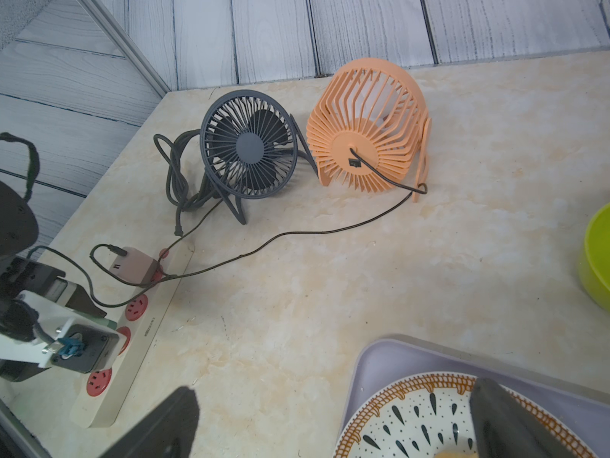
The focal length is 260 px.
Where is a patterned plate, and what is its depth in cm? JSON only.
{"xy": [410, 420], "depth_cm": 21.7}
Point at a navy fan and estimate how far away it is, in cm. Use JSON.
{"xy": [248, 144], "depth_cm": 35.0}
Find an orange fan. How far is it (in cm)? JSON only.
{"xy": [366, 126], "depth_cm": 29.0}
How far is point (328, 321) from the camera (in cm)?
29.7
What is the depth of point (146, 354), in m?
0.357
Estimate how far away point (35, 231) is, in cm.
18.2
